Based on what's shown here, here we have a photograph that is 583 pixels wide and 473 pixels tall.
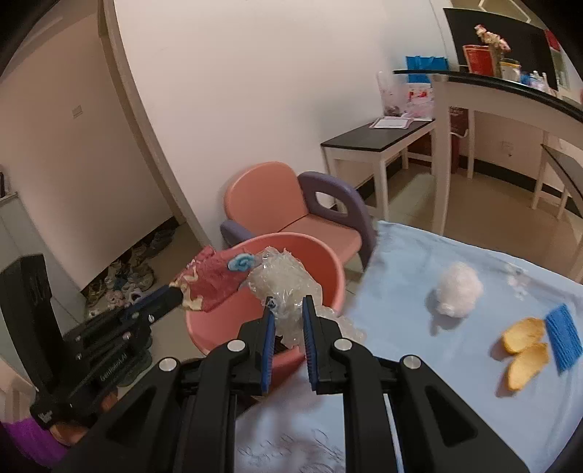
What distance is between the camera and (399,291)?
25.6 centimetres

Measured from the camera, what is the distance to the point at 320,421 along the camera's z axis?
0.169m

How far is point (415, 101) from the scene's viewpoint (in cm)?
103.7

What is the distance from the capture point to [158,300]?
160mm

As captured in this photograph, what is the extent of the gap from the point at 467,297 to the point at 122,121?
2042 millimetres

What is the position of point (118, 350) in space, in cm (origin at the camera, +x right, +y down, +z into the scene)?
(-10.4, 6.2, 9.5)

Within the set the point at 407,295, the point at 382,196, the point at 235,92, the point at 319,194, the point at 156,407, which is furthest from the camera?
the point at 319,194

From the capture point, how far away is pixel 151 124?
50.4 cm

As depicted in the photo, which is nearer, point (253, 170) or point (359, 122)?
point (253, 170)

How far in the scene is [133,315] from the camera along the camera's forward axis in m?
0.139

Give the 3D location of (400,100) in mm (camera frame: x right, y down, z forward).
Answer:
(747, -997, 1149)

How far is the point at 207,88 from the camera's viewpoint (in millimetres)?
562

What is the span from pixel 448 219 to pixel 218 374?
1315mm

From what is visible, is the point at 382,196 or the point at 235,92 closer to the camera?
the point at 235,92

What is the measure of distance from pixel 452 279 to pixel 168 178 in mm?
859

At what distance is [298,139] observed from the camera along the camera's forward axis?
873 millimetres

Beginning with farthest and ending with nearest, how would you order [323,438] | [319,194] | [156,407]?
[319,194] > [323,438] > [156,407]

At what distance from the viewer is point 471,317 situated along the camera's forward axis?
0.640 ft

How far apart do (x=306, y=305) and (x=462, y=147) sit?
1849 millimetres

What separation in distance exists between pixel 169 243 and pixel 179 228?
19.6 cm

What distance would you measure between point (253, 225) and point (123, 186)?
1418 millimetres

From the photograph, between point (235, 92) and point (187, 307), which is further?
point (235, 92)

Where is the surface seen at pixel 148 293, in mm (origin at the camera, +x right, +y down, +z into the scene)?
(-886, 285, 1183)
